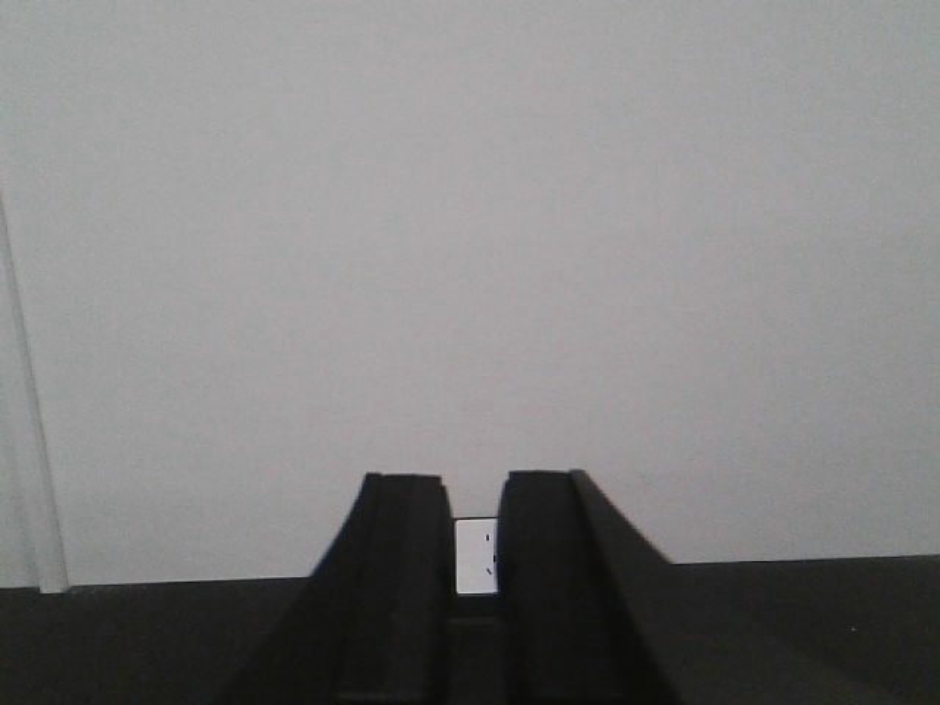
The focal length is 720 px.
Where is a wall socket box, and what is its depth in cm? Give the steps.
Location: (475, 535)
Opposite edges: (475, 519), (476, 594)
Size in the image = √((476 − 475)² + (594 − 519)²) = 75 px
Physical size ≈ 8.3 cm
Distance = focal length × physical size / size in the image = 720 × 8.3 / 75 = 79.7 cm
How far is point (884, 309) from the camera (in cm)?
80.3
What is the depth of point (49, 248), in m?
0.753
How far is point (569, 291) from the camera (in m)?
0.787
